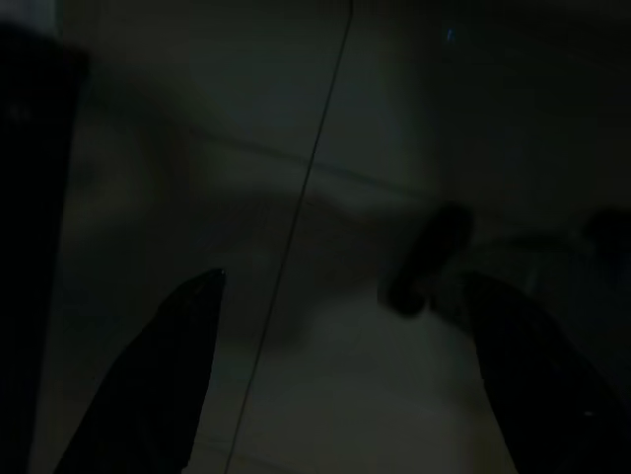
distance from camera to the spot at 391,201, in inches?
23.1 inches
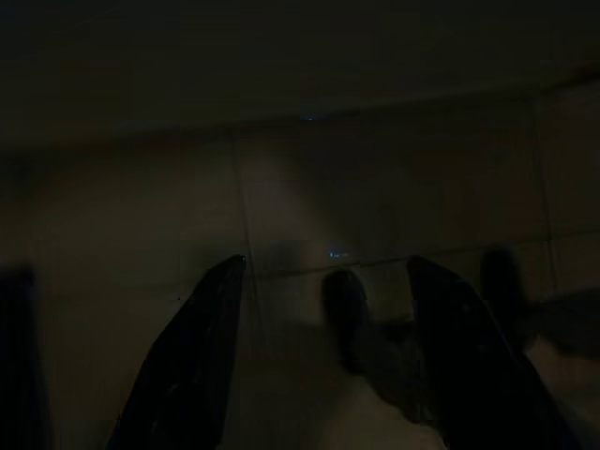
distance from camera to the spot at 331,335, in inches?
25.4 inches
